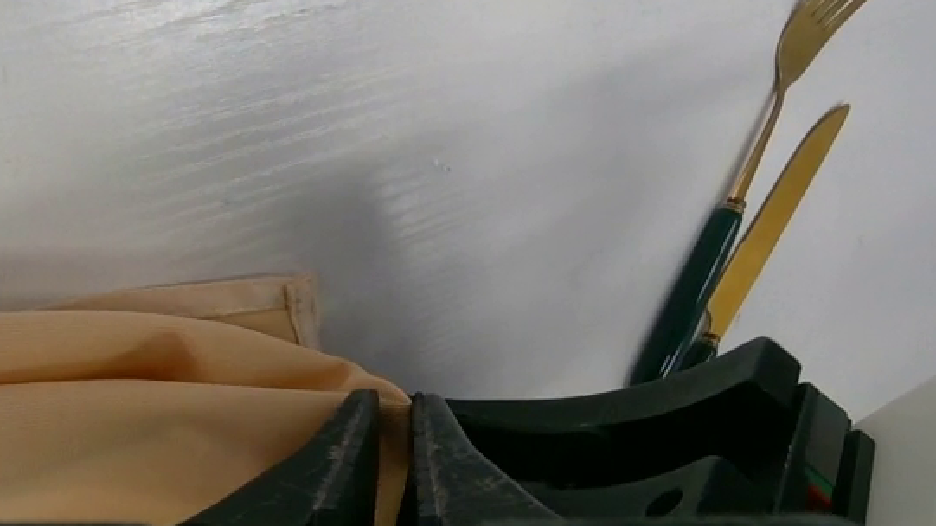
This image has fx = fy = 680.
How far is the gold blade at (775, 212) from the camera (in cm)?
28.4
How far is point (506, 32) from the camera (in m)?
0.186
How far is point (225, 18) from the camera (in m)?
0.148
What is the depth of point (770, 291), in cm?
30.4
